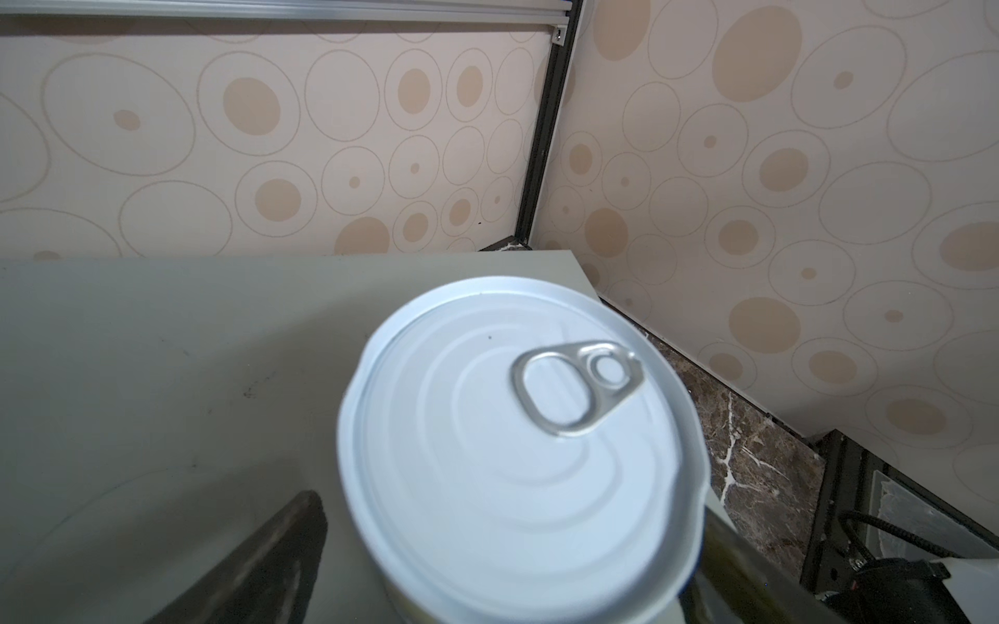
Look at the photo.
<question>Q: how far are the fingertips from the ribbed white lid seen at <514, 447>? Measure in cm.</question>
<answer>3.2</answer>
